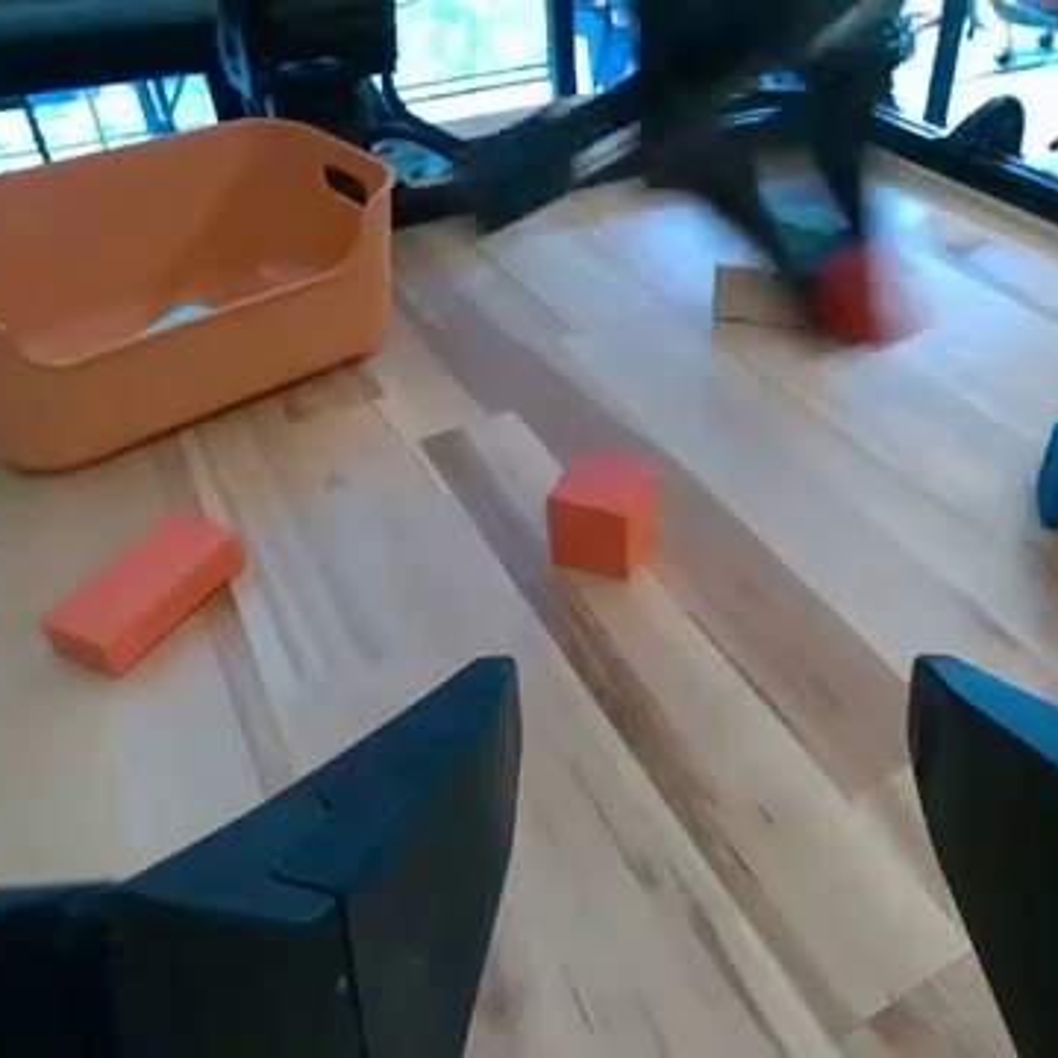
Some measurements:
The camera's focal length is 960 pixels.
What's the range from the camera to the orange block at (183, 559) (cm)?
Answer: 32 cm.
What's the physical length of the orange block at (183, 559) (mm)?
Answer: 63 mm.
